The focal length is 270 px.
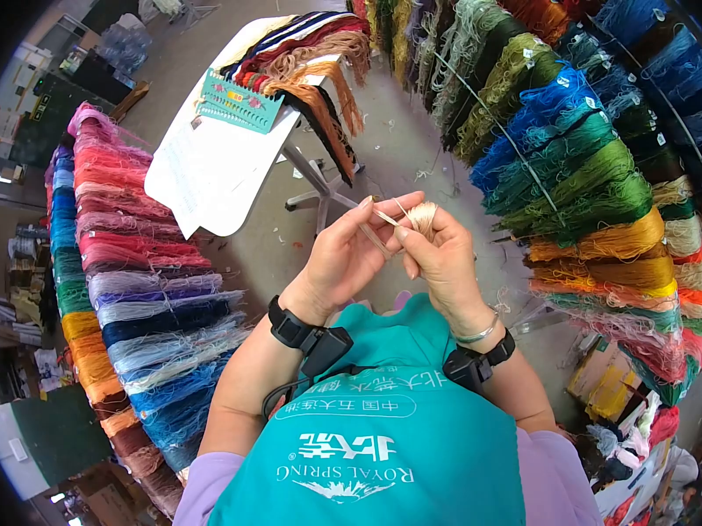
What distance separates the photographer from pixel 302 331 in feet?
0.960

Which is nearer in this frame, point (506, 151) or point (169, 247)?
point (506, 151)

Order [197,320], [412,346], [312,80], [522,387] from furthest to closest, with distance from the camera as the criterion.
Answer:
[197,320] → [312,80] → [412,346] → [522,387]

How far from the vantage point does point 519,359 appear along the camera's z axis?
0.265 m

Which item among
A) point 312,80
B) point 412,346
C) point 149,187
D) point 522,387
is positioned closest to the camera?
point 522,387

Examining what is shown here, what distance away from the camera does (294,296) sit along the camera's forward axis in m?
0.288

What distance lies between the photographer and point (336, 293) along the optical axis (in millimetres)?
297

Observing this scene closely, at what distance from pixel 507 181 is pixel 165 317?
40.92 inches

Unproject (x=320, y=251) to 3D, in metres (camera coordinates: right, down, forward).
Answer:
(-0.031, -0.012, 0.269)

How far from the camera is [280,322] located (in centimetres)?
29.0

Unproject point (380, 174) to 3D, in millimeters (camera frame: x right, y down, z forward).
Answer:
(151, -467, 1367)

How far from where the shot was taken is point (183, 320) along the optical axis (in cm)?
67.6

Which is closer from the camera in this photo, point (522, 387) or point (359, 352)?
point (522, 387)

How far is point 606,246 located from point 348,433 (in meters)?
0.569

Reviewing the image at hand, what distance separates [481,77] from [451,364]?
0.631 meters

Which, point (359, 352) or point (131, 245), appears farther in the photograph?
point (131, 245)

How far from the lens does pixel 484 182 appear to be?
2.543 feet

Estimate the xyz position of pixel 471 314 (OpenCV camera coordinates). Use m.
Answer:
(0.125, 0.053, 0.259)

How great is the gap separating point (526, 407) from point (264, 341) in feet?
1.090

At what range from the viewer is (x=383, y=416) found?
21.1 centimetres

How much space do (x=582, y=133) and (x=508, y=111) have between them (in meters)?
0.209

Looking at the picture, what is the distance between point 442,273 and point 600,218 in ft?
1.376

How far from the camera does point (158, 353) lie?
522 millimetres
